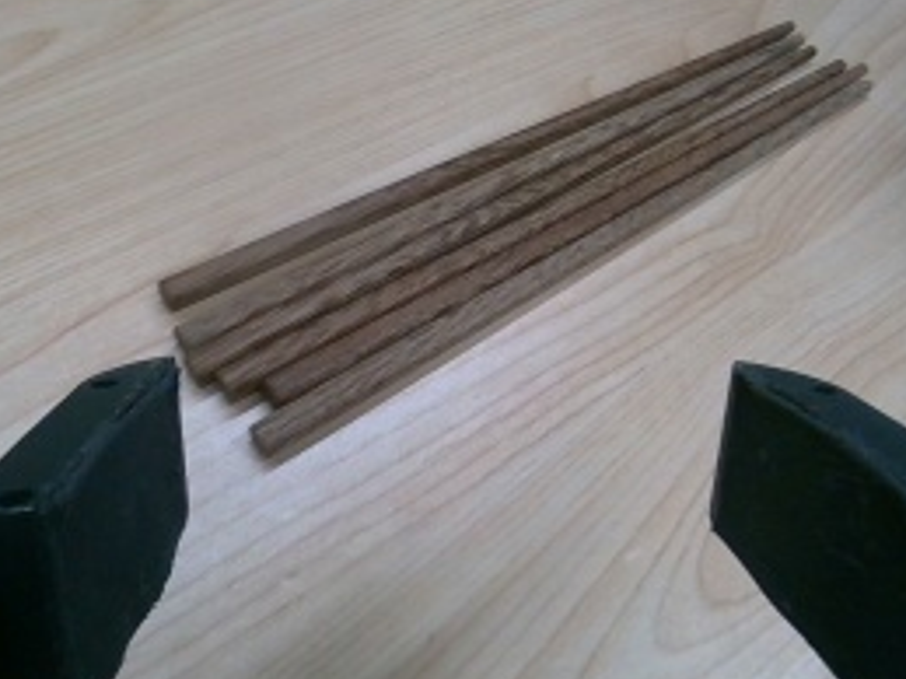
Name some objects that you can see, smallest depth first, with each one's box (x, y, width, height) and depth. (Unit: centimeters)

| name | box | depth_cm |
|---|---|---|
| brown wooden chopstick | [252, 80, 616, 378] | 15.5 |
| brown wooden chopstick | [203, 49, 609, 347] | 16.4 |
| brown wooden chopstick | [161, 21, 633, 287] | 17.0 |
| brown wooden chopstick | [262, 63, 602, 339] | 18.0 |

